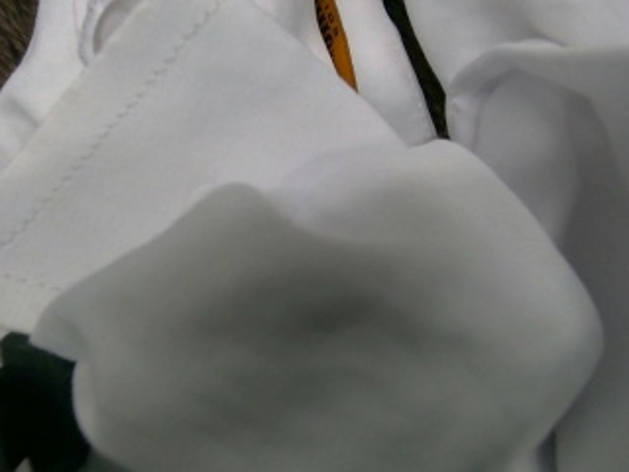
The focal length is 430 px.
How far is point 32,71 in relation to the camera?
9.2 centimetres

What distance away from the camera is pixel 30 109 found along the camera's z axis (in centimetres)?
9.1

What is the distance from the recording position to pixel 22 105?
0.300ft

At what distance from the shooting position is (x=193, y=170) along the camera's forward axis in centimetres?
8.3

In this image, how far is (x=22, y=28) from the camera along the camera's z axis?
3.86 inches

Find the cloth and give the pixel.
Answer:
[348, 325]

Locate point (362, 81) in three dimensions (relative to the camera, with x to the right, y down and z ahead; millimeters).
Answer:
(10, -32, 89)

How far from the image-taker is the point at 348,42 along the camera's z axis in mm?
90

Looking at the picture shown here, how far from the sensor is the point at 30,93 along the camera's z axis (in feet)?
0.301

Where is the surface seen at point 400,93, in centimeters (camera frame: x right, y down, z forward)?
(1.8, -3.0, 8.9)

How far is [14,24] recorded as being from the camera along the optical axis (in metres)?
0.101

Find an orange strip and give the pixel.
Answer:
(333, 38)
